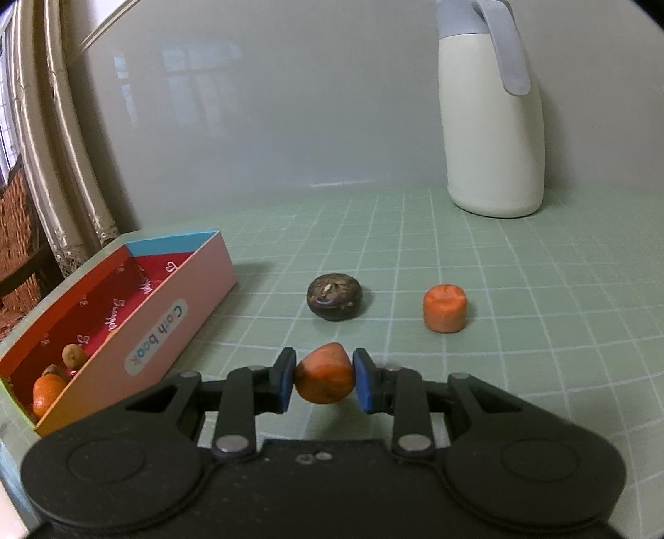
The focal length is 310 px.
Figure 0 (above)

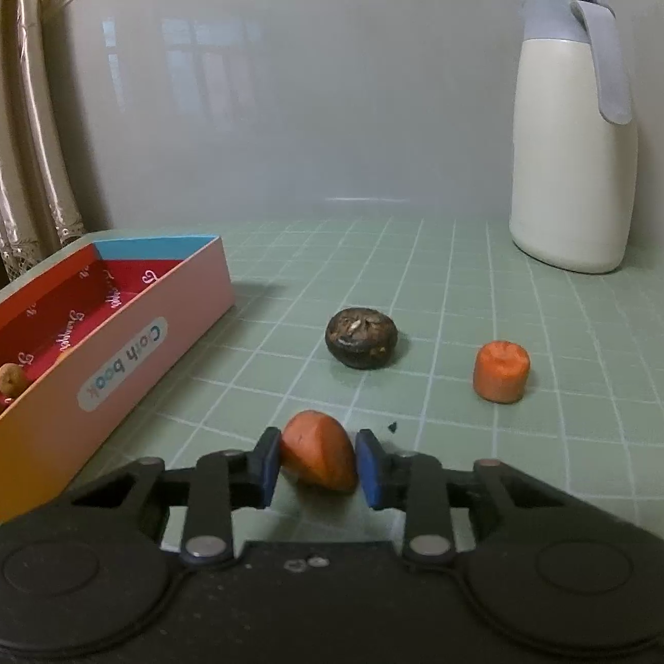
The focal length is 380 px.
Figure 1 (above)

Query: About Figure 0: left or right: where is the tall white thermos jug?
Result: right
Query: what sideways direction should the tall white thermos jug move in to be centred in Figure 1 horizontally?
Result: left
